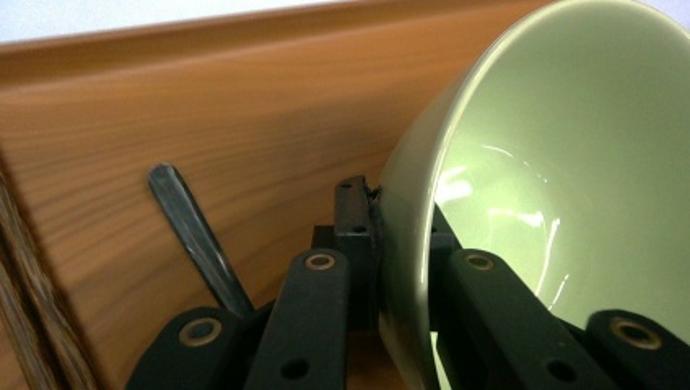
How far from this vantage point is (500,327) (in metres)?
0.06

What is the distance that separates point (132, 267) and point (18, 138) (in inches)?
2.03

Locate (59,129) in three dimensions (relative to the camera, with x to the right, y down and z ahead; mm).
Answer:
(-90, -21, 110)

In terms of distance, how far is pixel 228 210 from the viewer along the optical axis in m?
0.12

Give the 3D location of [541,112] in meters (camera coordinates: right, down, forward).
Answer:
(0.082, -0.035, 0.147)

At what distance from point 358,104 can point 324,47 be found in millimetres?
30

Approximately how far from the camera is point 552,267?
0.16 m

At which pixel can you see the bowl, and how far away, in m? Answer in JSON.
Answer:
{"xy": [560, 181], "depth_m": 0.166}

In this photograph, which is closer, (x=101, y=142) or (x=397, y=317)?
(x=397, y=317)

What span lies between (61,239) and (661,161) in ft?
0.69

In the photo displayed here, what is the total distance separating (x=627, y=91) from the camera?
0.13 m

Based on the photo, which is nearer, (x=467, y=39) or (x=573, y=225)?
(x=573, y=225)

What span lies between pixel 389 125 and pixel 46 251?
0.13 m

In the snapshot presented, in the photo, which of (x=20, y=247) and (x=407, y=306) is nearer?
(x=407, y=306)

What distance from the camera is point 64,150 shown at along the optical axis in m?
0.11

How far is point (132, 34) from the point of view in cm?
11.8

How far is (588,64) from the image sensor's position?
0.12 meters

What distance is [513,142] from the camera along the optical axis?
0.16 meters
